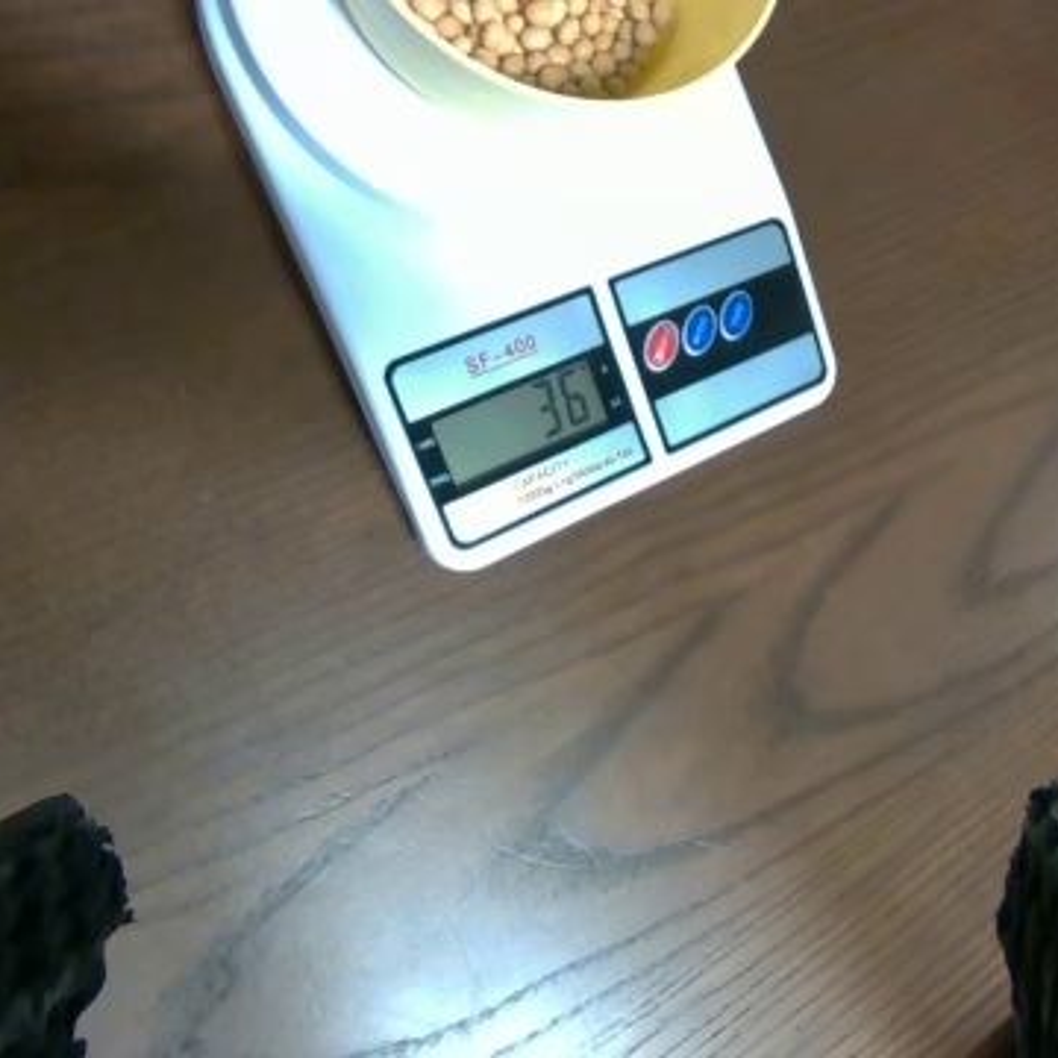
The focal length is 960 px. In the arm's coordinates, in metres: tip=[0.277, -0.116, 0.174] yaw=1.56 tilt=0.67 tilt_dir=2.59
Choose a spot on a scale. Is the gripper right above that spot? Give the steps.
Scale: pixel (556, 274)
Spot straight below the gripper: (316, 712)
Error right in the picture ≈ 0.059 m
Error up in the picture ≈ 0.125 m
Picture right, in the arm's axes = (cos(yaw), sin(yaw)) = (cos(1.56), sin(1.56)) = (0.011, 1.000)
Picture up, in the arm's axes = (-sin(yaw), cos(yaw)) = (-1.000, 0.011)
Move = error right × picture right + error up × picture up = 0.059 × (0.011, 1.000) + 0.125 × (-1.000, 0.011) = (-0.124, 0.060) m
Goal = tip + move = (0.277, -0.116) + (-0.124, 0.060) = (0.153, -0.056) m
Distance to move = √((-0.124)² + 0.060²) = 0.138 m
Lined up (within 0.02 m)? 0.138 ≥ 0.02, so no
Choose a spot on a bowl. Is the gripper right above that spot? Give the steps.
Bowl: pixel (709, 48)
Spot straight below the gripper: (316, 712)
Error right in the picture ≈ 0.078 m
Error up in the picture ≈ 0.168 m
Picture right, in the arm's axes = (cos(yaw), sin(yaw)) = (cos(1.56), sin(1.56)) = (0.011, 1.000)
Picture up, in the arm's axes = (-sin(yaw), cos(yaw)) = (-1.000, 0.011)
Move = error right × picture right + error up × picture up = 0.078 × (0.011, 1.000) + 0.168 × (-1.000, 0.011) = (-0.167, 0.080) m
Goal = tip + move = (0.277, -0.116) + (-0.167, 0.080) = (0.110, -0.036) m
Distance to move = √((-0.167)² + 0.080²) = 0.185 m
Lined up (within 0.02 m)? 0.185 ≥ 0.02, so no
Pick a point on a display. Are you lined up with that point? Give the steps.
Display: pixel (545, 409)
Spot straight below the gripper: (316, 712)
Error right in the picture ≈ 0.057 m
Error up in the picture ≈ 0.086 m
Picture right, in the arm's axes = (cos(yaw), sin(yaw)) = (cos(1.56), sin(1.56)) = (0.011, 1.000)
Picture up, in the arm's axes = (-sin(yaw), cos(yaw)) = (-1.000, 0.011)
Move = error right × picture right + error up × picture up = 0.057 × (0.011, 1.000) + 0.086 × (-1.000, 0.011) = (-0.085, 0.058) m
Goal = tip + move = (0.277, -0.116) + (-0.085, 0.058) = (0.192, -0.058) m
Distance to move = √((-0.085)² + 0.058²) = 0.103 m
Lined up (within 0.02 m)? 0.103 ≥ 0.02, so no
